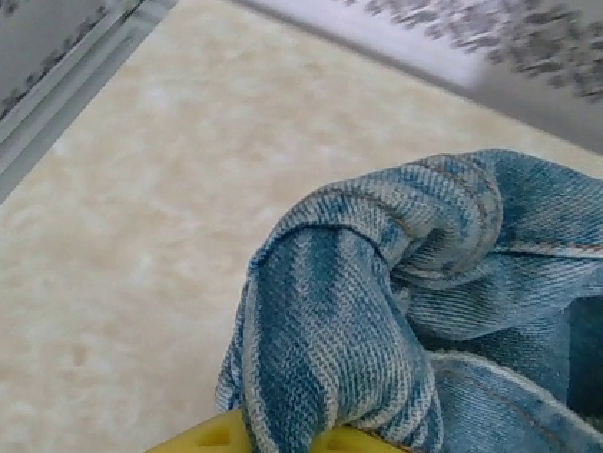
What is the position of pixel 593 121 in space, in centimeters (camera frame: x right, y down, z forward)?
(27.2, -9.8, 53.8)

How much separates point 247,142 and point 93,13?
9.25 inches

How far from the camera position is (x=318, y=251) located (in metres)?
0.088

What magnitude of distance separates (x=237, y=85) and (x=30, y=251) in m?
0.228

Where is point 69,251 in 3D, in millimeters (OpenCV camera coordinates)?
(-161, 17, 382)

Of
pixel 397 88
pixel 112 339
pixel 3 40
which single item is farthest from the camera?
pixel 397 88

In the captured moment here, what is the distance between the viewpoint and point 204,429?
83mm

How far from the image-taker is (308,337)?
79 mm

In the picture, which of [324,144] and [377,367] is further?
[324,144]

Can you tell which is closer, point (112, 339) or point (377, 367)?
point (377, 367)

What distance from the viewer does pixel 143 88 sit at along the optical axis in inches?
18.73

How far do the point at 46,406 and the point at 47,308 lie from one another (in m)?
0.064

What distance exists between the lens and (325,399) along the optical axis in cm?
7.5

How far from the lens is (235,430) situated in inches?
3.28

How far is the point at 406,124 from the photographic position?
51.5cm

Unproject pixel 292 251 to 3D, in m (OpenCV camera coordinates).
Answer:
(-0.001, 0.004, 0.088)

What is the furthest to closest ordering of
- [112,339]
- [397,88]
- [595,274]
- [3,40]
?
[397,88]
[3,40]
[112,339]
[595,274]

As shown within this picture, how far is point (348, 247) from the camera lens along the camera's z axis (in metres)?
0.089

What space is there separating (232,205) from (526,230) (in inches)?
12.95

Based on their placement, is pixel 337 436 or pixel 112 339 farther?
pixel 112 339

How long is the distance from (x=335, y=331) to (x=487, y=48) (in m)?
0.500

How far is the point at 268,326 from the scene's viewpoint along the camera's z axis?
0.269ft

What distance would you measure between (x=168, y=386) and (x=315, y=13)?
1.248ft
